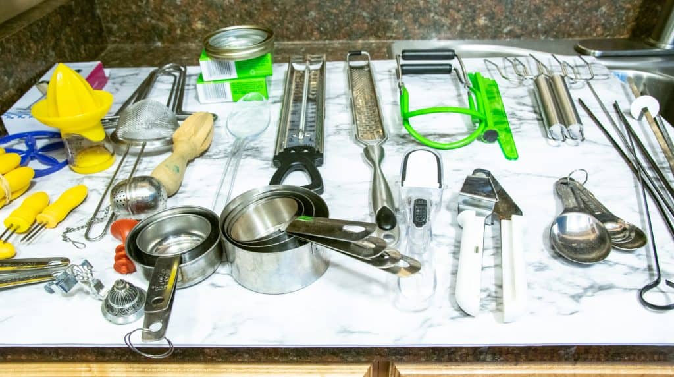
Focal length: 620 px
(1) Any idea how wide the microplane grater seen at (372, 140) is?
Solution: Looks like 3.4 centimetres.
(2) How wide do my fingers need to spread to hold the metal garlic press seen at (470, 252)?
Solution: Approximately 5.9 centimetres.
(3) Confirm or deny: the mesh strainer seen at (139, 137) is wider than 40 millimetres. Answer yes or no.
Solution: yes
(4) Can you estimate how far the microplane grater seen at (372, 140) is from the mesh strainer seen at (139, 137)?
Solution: Around 28.3 centimetres.
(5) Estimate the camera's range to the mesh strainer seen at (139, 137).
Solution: Around 75.0 centimetres.
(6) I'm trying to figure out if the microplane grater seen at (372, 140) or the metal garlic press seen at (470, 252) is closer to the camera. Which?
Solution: The metal garlic press.
